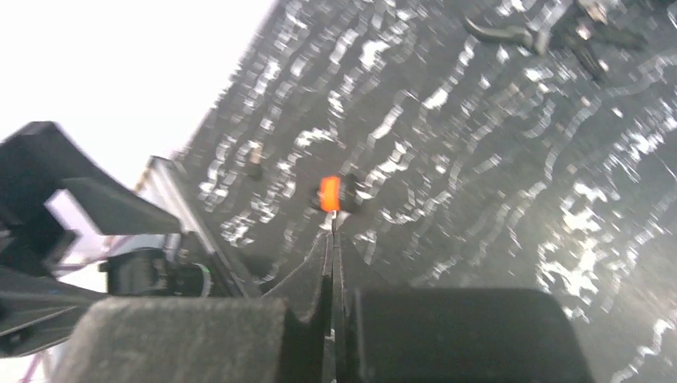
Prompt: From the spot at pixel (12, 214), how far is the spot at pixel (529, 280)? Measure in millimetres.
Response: 409mm.

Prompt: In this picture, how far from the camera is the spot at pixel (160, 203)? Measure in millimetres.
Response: 689mm.

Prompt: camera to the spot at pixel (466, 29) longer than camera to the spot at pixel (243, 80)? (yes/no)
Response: No.

